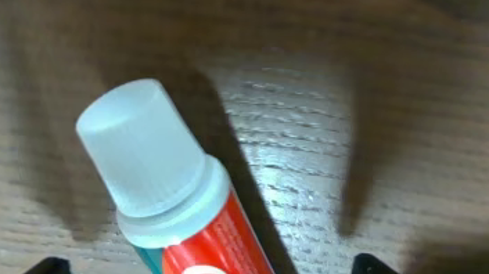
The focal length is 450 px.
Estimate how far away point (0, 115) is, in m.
0.091
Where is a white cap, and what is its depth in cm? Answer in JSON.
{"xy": [141, 144], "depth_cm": 7.4}
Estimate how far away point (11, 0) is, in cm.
7.9
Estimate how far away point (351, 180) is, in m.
0.095
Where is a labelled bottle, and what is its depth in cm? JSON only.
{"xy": [184, 224], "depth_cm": 7.7}
